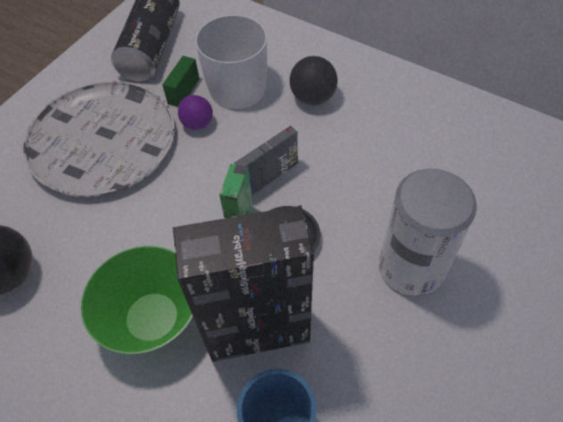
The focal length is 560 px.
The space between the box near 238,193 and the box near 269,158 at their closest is 0.6 centimeters.
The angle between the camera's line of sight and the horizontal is 57°.
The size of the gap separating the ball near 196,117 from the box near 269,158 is 8.9 centimeters.
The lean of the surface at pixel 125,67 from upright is 0°.
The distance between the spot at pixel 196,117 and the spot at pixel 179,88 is 5.5 centimeters.
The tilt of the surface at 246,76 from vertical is 2°.
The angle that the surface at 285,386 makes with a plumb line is 1°.
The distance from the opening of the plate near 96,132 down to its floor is 1.1 centimeters.
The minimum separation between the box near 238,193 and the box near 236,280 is 8.2 centimeters.
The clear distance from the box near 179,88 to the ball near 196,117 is 1.4 centimeters.
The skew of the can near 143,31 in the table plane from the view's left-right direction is 82°.
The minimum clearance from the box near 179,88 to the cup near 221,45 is 1.2 centimeters.
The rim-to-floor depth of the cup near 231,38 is 7.1 centimeters.
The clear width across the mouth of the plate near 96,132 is 16.1 centimeters.
